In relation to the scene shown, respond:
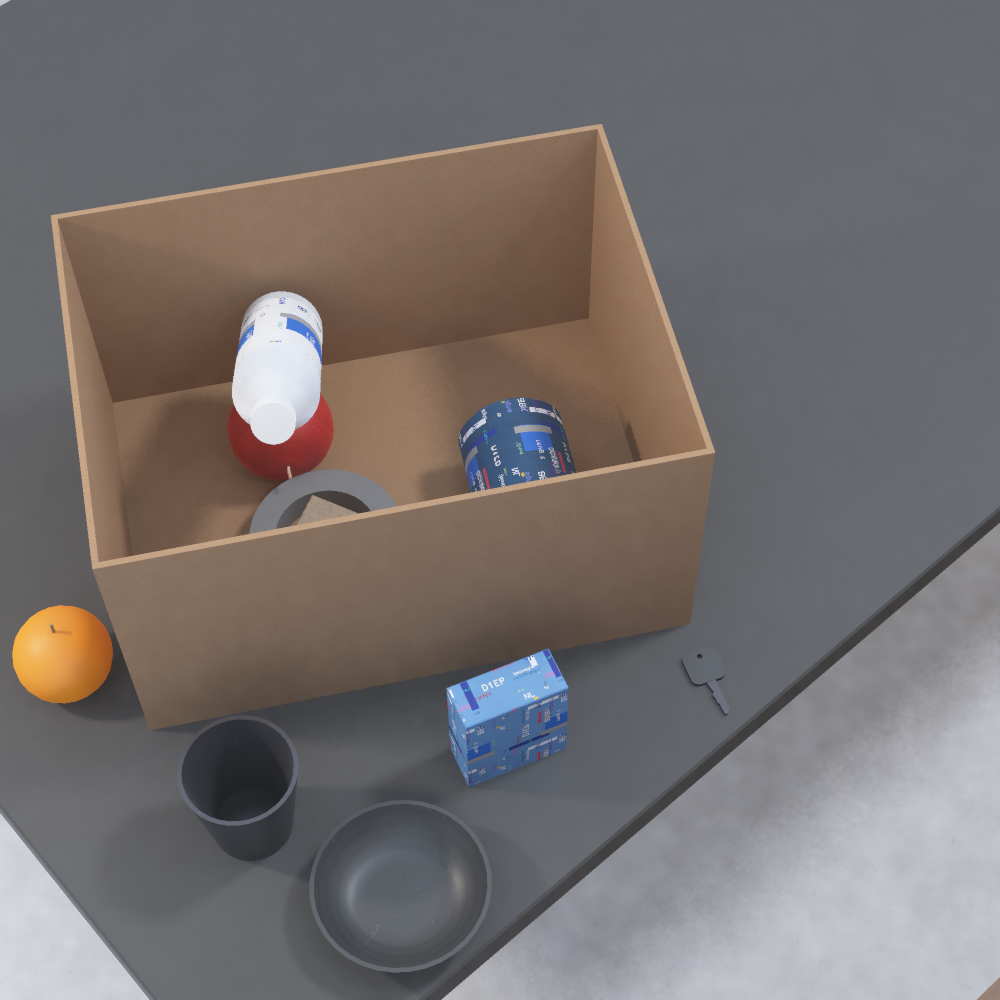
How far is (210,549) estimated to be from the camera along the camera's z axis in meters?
1.188

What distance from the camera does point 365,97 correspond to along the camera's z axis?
1710mm

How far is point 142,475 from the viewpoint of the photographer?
148.0 cm

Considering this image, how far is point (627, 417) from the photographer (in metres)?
1.475

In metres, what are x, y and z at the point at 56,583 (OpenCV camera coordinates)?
(-0.333, 0.063, 1.430)

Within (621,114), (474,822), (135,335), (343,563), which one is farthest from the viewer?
(621,114)

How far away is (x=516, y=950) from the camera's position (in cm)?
208.8

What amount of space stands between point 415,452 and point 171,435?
0.194 m

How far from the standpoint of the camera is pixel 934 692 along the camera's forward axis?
2.259 meters

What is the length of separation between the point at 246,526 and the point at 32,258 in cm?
33.9

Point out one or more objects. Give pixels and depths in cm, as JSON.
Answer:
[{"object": "key", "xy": [706, 672], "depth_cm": 137.9}, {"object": "bottle", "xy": [278, 366], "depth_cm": 130.3}]

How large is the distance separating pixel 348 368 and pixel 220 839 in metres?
0.432

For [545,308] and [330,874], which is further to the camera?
[545,308]

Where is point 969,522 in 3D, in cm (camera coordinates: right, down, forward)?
(35.8, 1.7, 145.2)

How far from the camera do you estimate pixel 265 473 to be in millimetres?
1439

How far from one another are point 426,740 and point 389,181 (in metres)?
0.404

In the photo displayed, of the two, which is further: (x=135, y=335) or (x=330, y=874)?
(x=135, y=335)

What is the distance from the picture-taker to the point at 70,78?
5.667 ft
